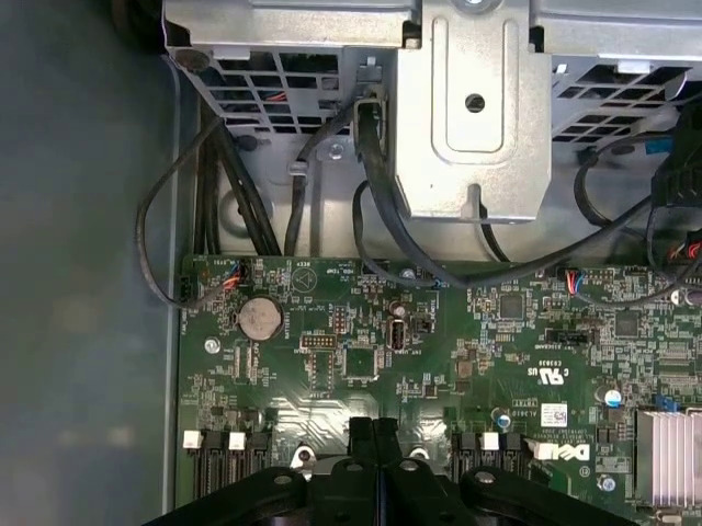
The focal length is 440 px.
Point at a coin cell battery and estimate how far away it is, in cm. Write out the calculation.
Pixel: (260, 316)
Opposite edges: (244, 334), (277, 301)
Apparent span = √((277 − 244)² + (334 − 301)²) = 47 px
Actual span ≈ 2.2 cm
Distance from the camera = focal length × actual span ÷ apparent span = 440 × 2.2 ÷ 47 = 20.6 cm
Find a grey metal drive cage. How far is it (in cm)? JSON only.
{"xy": [474, 110], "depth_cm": 13.4}
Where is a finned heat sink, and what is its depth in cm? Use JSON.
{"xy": [669, 454], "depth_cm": 20.3}
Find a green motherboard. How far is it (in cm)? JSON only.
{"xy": [362, 330], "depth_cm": 21.3}
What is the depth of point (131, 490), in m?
0.17
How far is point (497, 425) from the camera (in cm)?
20.9
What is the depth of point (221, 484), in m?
0.20
